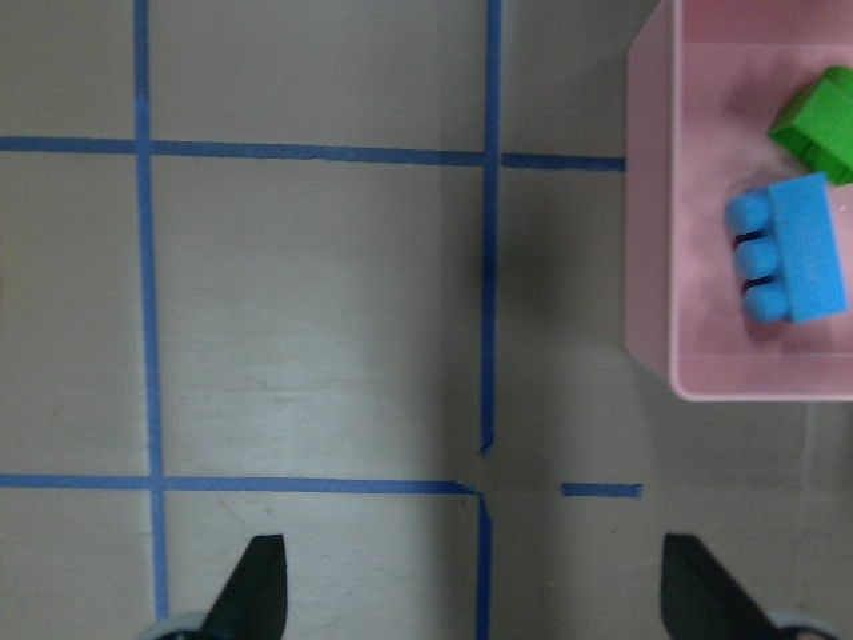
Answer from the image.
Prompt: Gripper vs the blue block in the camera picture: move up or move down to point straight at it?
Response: up

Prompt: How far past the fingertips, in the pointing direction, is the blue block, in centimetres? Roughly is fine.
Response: 26

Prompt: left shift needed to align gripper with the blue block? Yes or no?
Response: No

